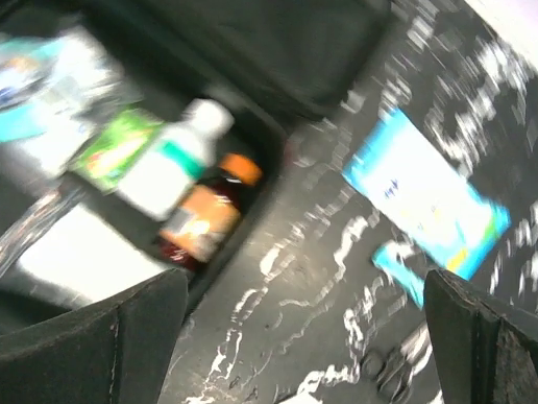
the blue packet estimated length - 7.3 in
